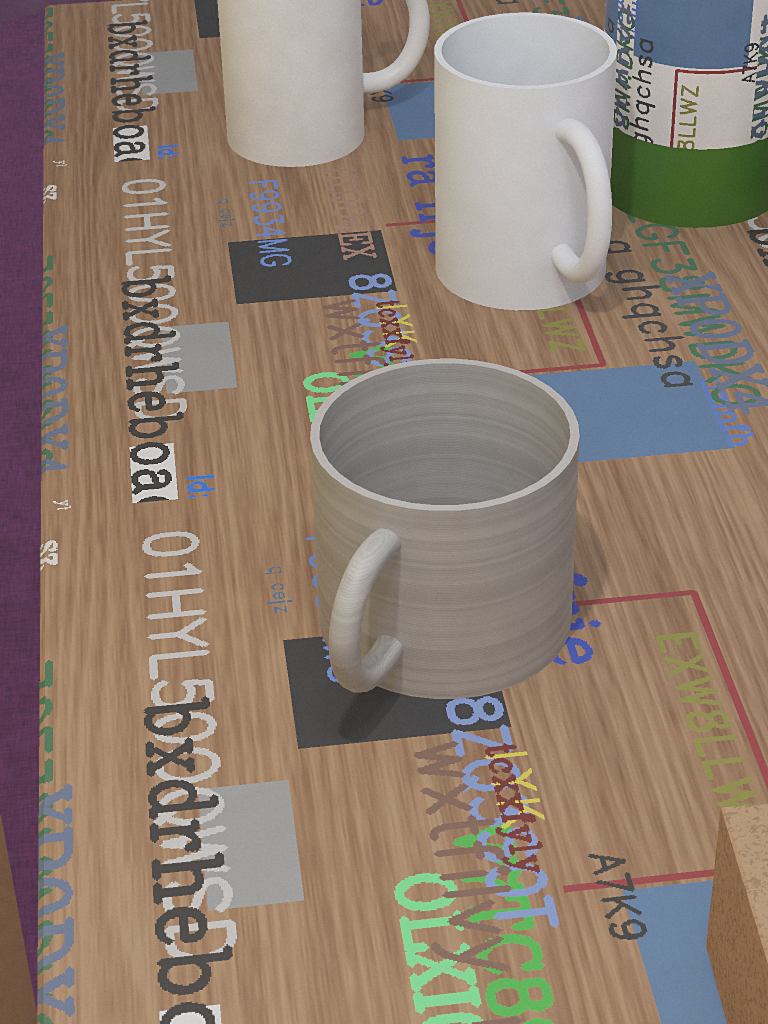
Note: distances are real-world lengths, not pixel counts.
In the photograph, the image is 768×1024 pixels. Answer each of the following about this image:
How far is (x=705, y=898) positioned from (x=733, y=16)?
431 mm

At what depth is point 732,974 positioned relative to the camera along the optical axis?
1.884 ft

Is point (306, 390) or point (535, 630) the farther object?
point (306, 390)

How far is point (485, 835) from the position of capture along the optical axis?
0.648 metres

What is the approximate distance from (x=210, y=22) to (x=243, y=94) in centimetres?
17.4

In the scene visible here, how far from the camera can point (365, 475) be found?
737mm

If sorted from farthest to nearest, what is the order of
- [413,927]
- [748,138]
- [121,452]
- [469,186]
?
[748,138], [469,186], [121,452], [413,927]

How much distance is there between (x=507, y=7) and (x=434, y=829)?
0.643 metres

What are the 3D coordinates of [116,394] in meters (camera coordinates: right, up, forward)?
(-0.110, 0.048, 0.854)

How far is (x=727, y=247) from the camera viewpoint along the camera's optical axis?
0.942 metres

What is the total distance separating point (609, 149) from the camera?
883mm

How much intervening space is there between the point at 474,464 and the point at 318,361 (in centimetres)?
14.7

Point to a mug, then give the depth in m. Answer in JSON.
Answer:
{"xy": [444, 564], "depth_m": 0.665}

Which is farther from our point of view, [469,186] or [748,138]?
[748,138]

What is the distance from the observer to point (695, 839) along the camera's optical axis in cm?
64.5

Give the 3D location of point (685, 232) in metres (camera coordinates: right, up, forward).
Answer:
(0.139, 0.129, 0.954)

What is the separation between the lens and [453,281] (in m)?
0.911

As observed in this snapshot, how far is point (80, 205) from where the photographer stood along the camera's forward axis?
987mm
